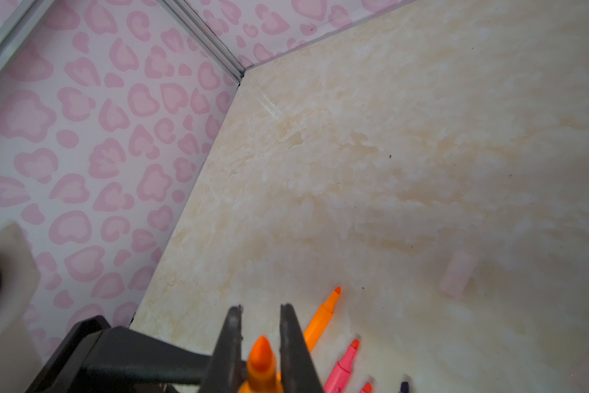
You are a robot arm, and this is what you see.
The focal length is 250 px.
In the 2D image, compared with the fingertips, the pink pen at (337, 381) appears lower.
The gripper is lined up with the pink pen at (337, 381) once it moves 7 cm to the right and 17 cm down.
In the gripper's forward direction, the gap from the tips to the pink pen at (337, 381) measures 6 cm.
